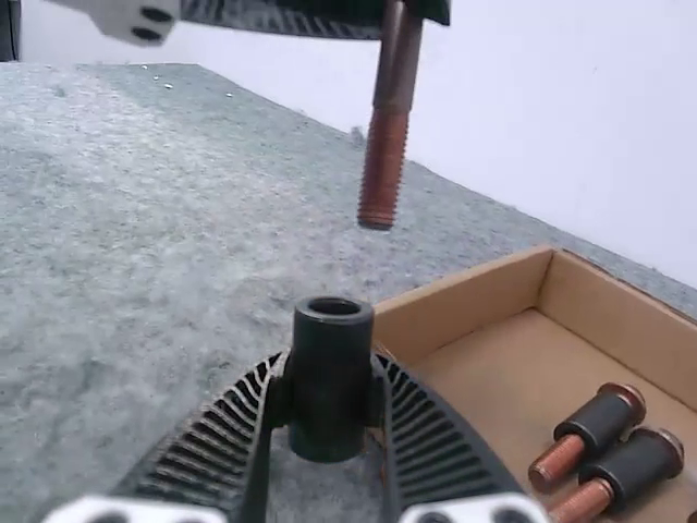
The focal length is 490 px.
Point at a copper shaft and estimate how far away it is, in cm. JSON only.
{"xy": [560, 460], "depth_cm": 18.7}
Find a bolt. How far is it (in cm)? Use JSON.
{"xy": [615, 409], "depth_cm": 21.0}
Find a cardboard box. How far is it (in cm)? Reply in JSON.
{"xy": [516, 338], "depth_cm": 26.3}
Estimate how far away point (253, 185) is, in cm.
36.3
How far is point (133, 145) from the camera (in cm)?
37.6
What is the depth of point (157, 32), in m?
0.10
